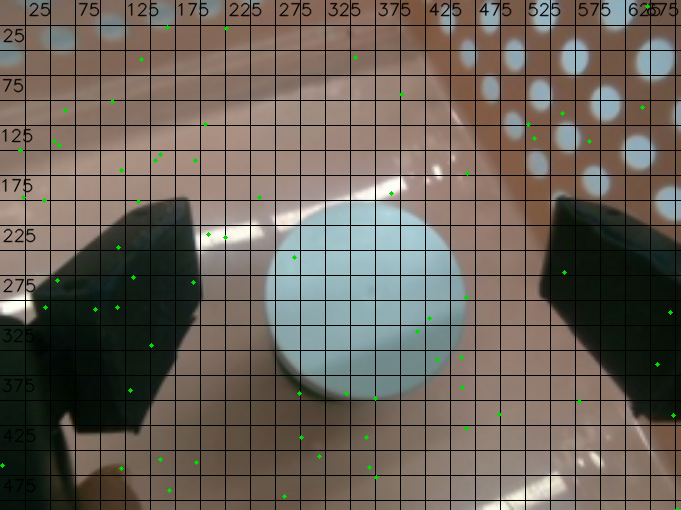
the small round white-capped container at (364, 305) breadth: 4 cm
